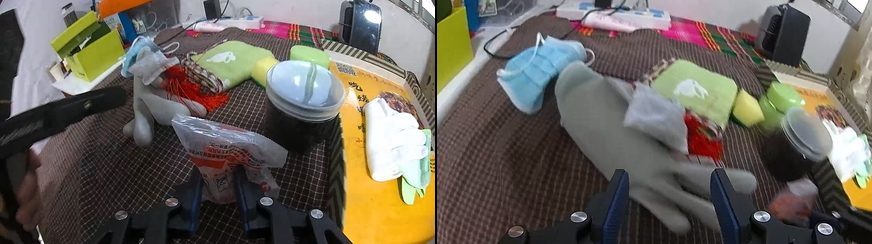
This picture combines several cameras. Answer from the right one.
true width of the small grey pouch at (657, 121) (centimeters) ... 4.8
